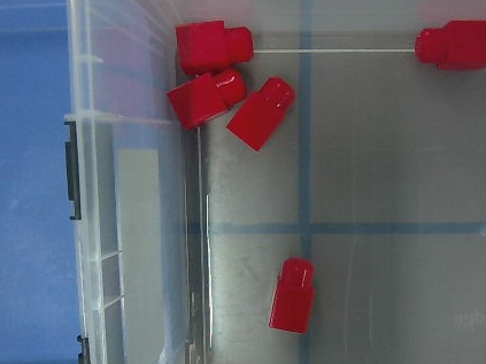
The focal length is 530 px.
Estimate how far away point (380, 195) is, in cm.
45.4
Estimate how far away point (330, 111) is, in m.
0.443
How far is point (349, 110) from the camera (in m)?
0.443
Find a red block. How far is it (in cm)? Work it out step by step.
Position in the image: (460, 45)
Edge pixels: (456, 21), (456, 69)
Size in the image = 69 - 21 = 48 px
True size ≈ 3.6 cm
Distance from the camera = focal length · true size / size in the image = 530 · 3.6 / 48 = 39.8 cm
